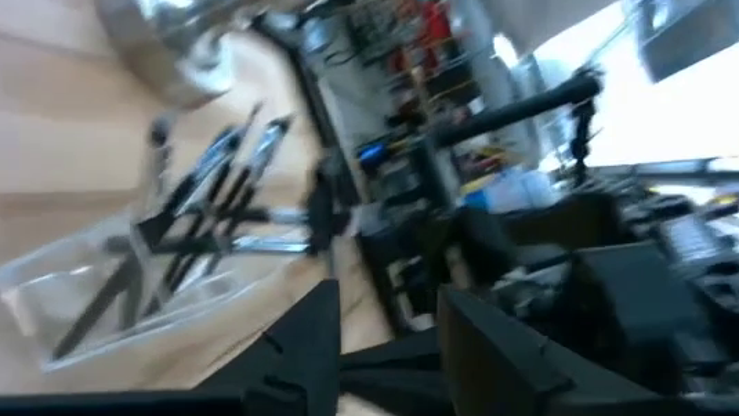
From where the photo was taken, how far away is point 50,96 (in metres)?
0.254

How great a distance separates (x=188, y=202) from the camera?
22.4cm

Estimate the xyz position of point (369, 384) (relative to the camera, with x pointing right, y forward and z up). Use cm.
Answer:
(0.0, 19.2, -7.7)

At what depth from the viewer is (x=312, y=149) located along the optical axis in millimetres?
696

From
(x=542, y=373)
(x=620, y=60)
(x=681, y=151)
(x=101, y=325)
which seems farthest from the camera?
(x=620, y=60)

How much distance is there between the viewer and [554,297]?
218mm

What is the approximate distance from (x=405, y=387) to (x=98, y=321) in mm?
166

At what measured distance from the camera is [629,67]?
4.171 meters

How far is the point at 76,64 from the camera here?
0.283 m

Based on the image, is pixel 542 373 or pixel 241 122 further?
pixel 241 122

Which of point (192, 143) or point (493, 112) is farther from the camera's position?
point (493, 112)

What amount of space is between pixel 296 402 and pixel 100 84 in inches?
12.49

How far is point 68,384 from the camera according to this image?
0.665ft

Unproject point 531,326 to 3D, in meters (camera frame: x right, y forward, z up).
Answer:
(0.079, 0.219, -0.058)

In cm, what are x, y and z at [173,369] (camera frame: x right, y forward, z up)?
(-12.1, 26.8, -10.0)

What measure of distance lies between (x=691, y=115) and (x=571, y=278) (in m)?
4.305

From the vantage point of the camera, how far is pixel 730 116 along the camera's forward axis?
335.4 cm

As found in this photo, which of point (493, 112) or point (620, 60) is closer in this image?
point (493, 112)

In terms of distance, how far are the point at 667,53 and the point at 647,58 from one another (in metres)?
0.204

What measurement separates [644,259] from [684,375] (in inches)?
1.85

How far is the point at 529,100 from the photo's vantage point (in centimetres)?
109.7

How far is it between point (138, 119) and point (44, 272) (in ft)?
0.483

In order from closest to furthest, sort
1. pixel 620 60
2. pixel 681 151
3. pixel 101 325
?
pixel 101 325 → pixel 681 151 → pixel 620 60
